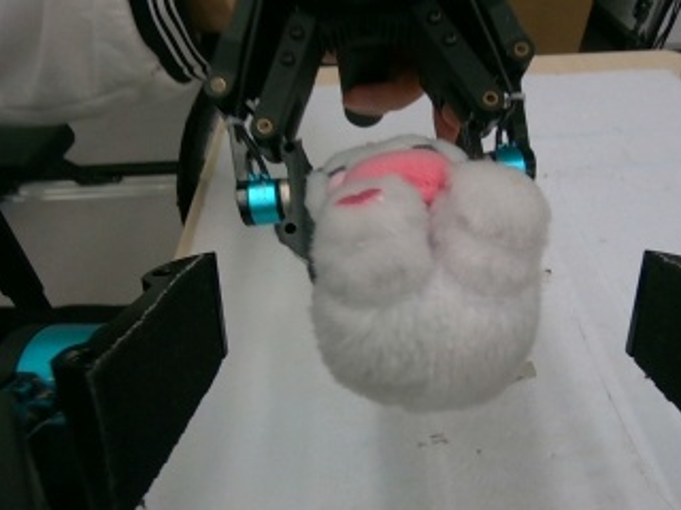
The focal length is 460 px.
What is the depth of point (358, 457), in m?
0.238
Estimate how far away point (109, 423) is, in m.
0.061
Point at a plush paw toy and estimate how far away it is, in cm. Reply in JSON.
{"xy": [430, 217], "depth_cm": 8.9}
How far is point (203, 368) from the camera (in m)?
0.088
